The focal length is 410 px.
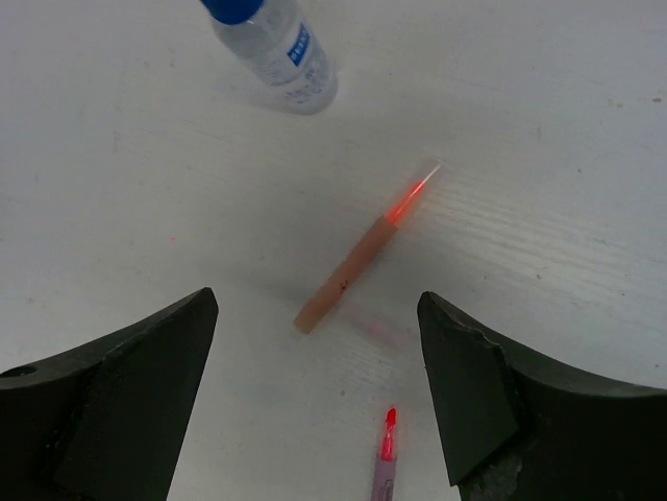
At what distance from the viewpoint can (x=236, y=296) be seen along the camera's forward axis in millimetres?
235

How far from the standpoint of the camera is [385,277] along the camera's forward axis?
0.217 meters

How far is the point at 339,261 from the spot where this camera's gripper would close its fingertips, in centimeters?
7.4

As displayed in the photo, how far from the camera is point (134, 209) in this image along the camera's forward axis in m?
0.247

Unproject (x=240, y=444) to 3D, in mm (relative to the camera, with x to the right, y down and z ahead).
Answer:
(-55, 110, 239)

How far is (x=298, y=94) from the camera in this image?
202mm

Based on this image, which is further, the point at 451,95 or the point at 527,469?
the point at 451,95

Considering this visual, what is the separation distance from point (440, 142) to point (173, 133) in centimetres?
15.3

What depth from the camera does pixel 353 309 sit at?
0.221 metres

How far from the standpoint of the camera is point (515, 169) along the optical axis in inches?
7.92

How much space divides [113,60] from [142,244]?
0.372ft

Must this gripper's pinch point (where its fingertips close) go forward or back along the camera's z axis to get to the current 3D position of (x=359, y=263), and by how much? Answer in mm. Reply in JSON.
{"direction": "forward", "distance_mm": 65}

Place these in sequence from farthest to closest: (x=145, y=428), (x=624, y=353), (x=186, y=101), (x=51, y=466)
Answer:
(x=186, y=101)
(x=624, y=353)
(x=145, y=428)
(x=51, y=466)

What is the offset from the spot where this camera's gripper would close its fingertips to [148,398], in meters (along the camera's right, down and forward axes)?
(-0.037, 0.017, -0.055)

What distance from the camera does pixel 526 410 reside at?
7.0 centimetres

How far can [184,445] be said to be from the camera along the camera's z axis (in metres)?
0.247

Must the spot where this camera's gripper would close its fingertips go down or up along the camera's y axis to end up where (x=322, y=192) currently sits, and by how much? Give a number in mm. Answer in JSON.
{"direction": "up", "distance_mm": 51}

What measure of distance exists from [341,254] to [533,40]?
0.142 metres

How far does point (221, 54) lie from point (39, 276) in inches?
7.24

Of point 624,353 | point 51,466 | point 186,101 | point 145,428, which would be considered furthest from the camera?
point 186,101

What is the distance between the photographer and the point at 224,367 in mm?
239

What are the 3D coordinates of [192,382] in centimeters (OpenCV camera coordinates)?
(-4.4, 3.9, 12.5)

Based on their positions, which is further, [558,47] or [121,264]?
[121,264]

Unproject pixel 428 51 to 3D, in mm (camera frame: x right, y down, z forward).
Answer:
(49, -105, 207)

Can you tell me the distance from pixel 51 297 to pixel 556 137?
310 mm

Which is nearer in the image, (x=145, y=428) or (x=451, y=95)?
(x=145, y=428)

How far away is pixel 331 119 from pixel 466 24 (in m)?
0.082
